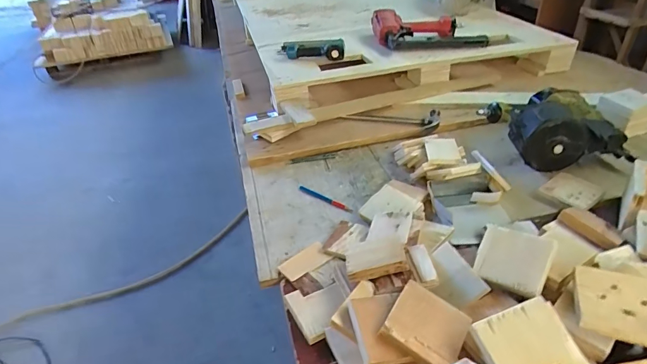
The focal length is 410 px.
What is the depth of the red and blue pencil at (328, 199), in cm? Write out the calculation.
Opposite edges: (298, 187), (352, 211)
Actual size across the line of sight ≈ 11.8 cm
Size in pixels = sqrt((352 - 298)^2 + (211 - 187)^2) = 59 px
Distance from the camera = focal length * actual size / size in pixels = 410 * 11.8 / 59 = 82.0 cm
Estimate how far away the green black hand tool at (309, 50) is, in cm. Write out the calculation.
Opposite edges: (281, 50), (344, 46)
Actual size across the line of sight ≈ 18.6 cm
Size in pixels = sqrt((344 - 281)^2 + (50 - 46)^2) = 63 px
Distance from the camera = focal length * actual size / size in pixels = 410 * 18.6 / 63 = 121.0 cm
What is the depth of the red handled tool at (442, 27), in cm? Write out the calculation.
Opposite edges: (374, 35), (486, 35)
Actual size across the line of sight ≈ 34.4 cm
Size in pixels = 486 - 374 = 112 px
Distance from the camera = focal length * actual size / size in pixels = 410 * 34.4 / 112 = 125.9 cm
